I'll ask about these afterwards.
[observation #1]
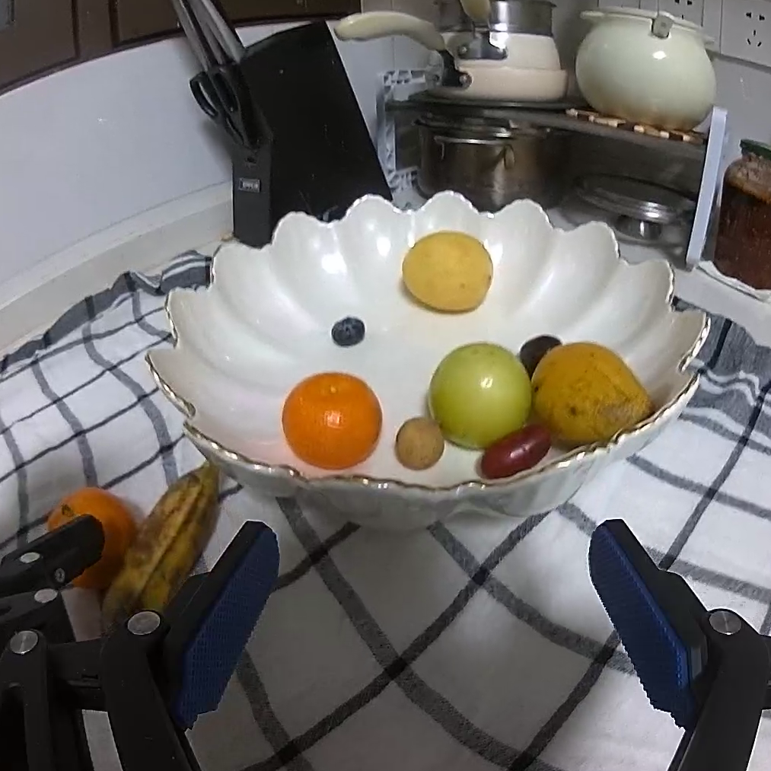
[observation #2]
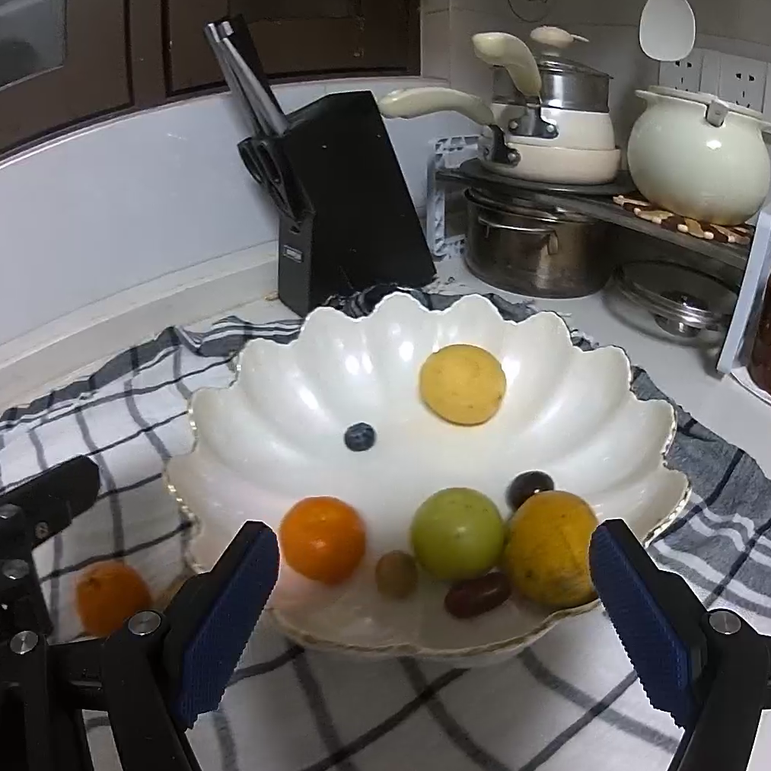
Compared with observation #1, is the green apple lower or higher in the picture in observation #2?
Lower.
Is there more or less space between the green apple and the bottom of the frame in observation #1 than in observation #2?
More.
